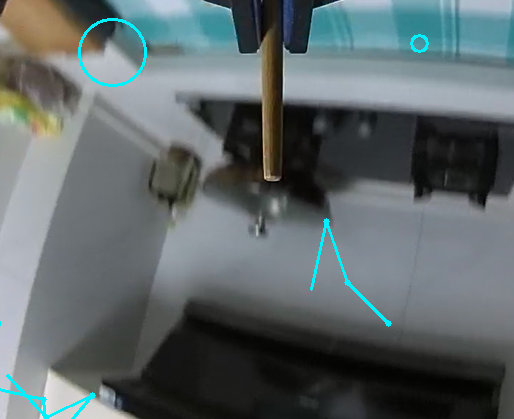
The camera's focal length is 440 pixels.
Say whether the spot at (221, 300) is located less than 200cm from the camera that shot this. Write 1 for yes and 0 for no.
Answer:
1
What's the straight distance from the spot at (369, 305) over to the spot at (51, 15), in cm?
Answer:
My estimate is 101.2cm.
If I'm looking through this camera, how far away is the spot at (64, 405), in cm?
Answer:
About 98.4cm.
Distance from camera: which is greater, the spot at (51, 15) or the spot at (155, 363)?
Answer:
Probably the spot at (155, 363).
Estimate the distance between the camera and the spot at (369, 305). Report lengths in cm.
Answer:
115.1cm from the camera.
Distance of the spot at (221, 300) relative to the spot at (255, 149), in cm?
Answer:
That's roughly 51.5cm.
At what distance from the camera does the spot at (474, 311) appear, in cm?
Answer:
It's about 104.1cm away.
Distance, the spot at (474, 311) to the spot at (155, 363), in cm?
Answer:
Looks like 84.0cm.
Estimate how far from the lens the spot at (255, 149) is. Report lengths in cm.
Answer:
About 102.0cm.
